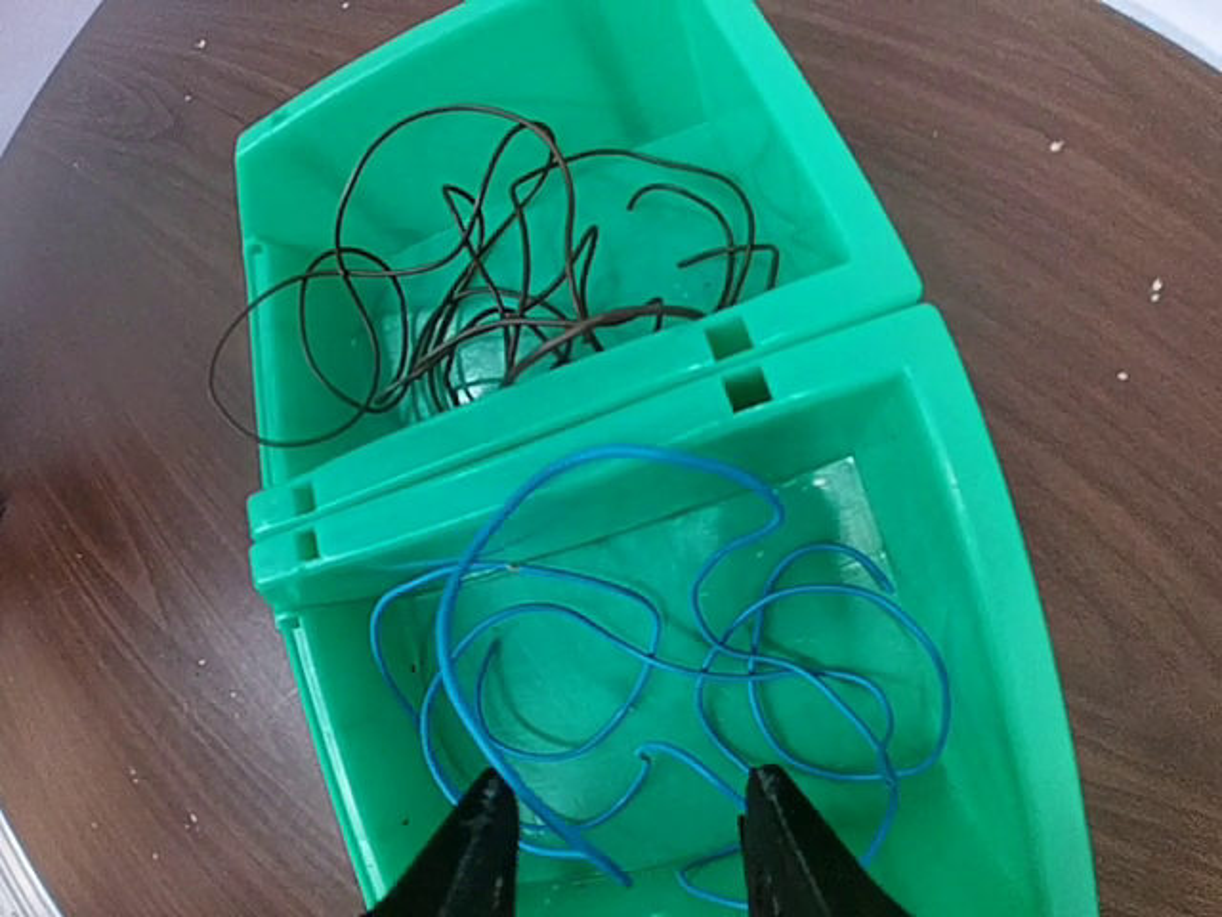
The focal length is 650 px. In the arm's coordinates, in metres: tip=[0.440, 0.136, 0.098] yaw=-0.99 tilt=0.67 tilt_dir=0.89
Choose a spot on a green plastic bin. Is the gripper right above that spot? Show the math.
Green plastic bin: pixel (690, 81)
Going straight down, the gripper lands at: (697, 715)
Error right in the picture ≈ 0.011 m
Error up in the picture ≈ 0.181 m
Picture right, in the arm's axes = (cos(yaw), sin(yaw)) = (cos(-0.99), sin(-0.99)) = (0.549, -0.836)
Picture up, in the arm's axes = (-sin(yaw), cos(yaw)) = (0.836, 0.549)
Move = error right · picture right + error up · picture up = 0.011 · (0.549, -0.836) + 0.181 · (0.836, 0.549) = (0.157, 0.090) m
Goal = tip + move = (0.440, 0.136) + (0.157, 0.090) = (0.597, 0.226) m
Distance to move = √(0.157² + 0.090²) = 0.181 m
Lined up (within 0.02 m)? 0.181 ≥ 0.02, so no
